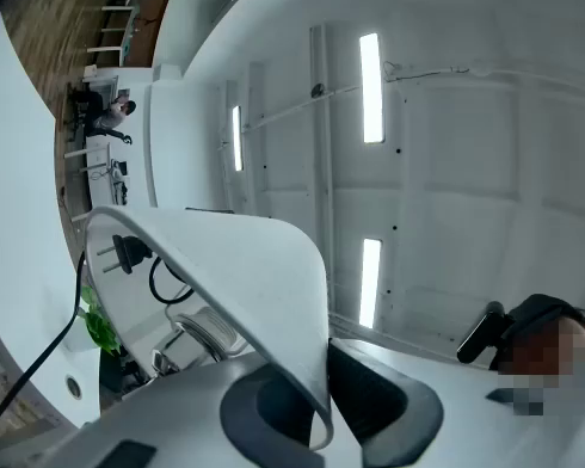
Q: Guess how far pixel (269, 210) is from the lens. Use feet. Leave out the unit.
A: 13.0
Q: How far does pixel (416, 254) sit from pixel (171, 173)? Use feet. Leave out the unit.
A: 16.4
Q: Of the two, pixel (332, 127) and pixel (442, 177), which is closest to the camera?
A: pixel (442, 177)
